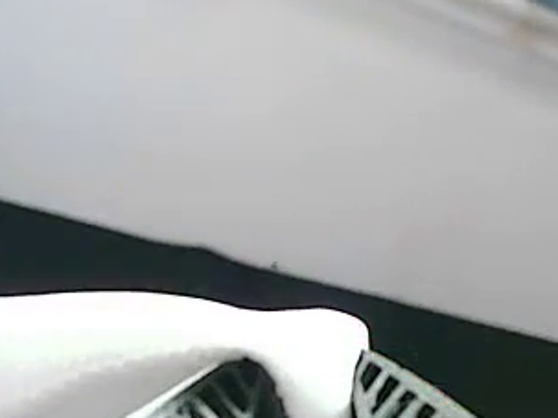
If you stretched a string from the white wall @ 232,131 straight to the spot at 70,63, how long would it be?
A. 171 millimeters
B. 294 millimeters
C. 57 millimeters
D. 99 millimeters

D

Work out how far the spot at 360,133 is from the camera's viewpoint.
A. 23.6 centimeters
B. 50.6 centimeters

B

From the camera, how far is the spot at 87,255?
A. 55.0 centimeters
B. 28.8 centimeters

A

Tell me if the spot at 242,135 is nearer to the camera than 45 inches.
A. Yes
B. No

A

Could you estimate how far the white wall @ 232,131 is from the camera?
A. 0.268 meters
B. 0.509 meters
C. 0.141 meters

B

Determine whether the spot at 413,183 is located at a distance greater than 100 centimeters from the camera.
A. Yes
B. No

B

